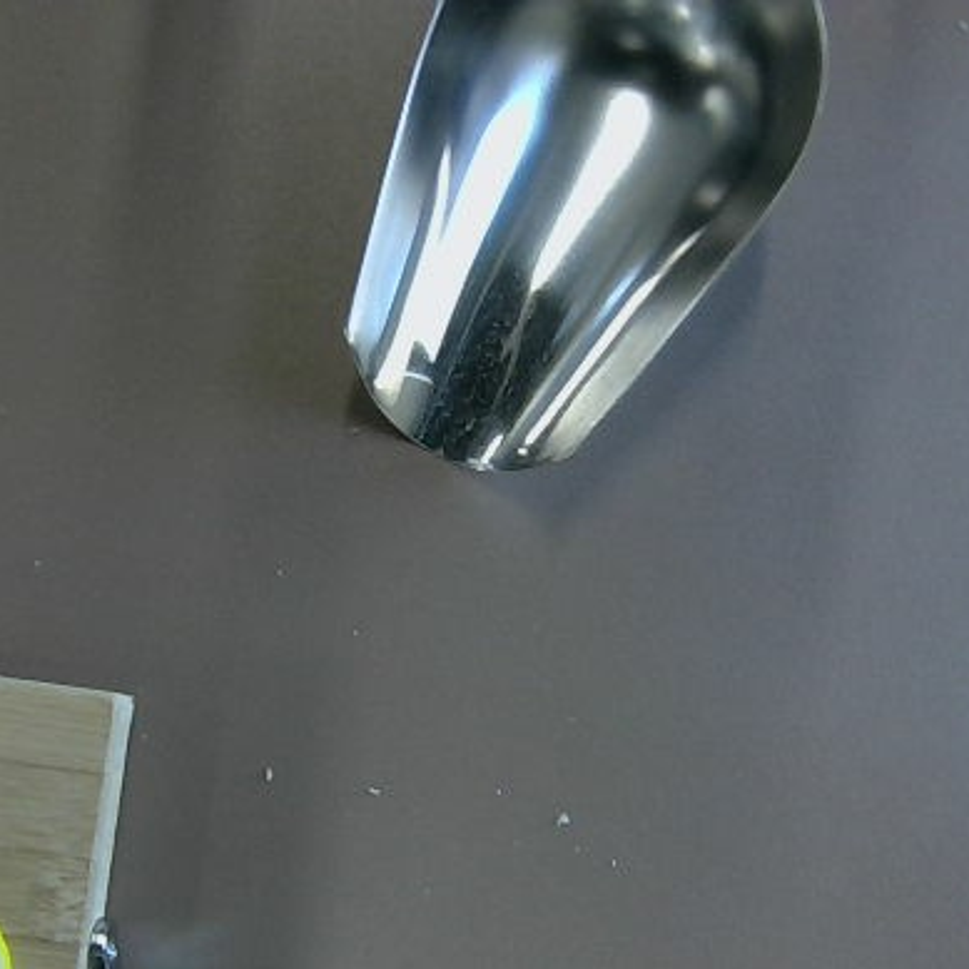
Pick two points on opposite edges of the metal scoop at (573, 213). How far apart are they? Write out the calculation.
Actual size ~ 9.0 cm
Edge pixels: (388, 162), (731, 258)
Size in the image = sqrt((731 - 388)**2 + (258 - 162)**2) = 356 px
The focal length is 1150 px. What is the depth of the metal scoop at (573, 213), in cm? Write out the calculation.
Depth = focal length * actual size / size in the image = 1150 * 9.0 / 356 = 29.1 cm
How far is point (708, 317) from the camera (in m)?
0.319
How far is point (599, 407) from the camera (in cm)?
29.8
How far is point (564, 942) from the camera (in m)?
0.313
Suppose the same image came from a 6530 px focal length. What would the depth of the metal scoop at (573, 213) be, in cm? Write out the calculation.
Depth = focal length * actual size / size in the image = 6530 * 9.0 / 356 = 165.1 cm
